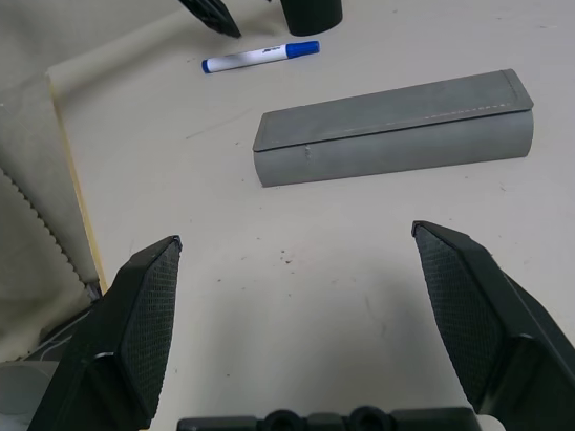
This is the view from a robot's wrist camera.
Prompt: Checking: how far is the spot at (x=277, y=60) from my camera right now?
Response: Roughly 394 millimetres

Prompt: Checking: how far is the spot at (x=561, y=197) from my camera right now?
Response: Roughly 207 millimetres

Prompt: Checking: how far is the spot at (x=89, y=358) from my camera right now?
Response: Roughly 77 millimetres

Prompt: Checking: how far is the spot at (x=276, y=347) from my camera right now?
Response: Roughly 178 millimetres

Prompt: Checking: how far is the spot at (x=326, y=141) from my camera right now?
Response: Roughly 233 millimetres

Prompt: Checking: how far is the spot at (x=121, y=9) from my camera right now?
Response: Roughly 881 millimetres

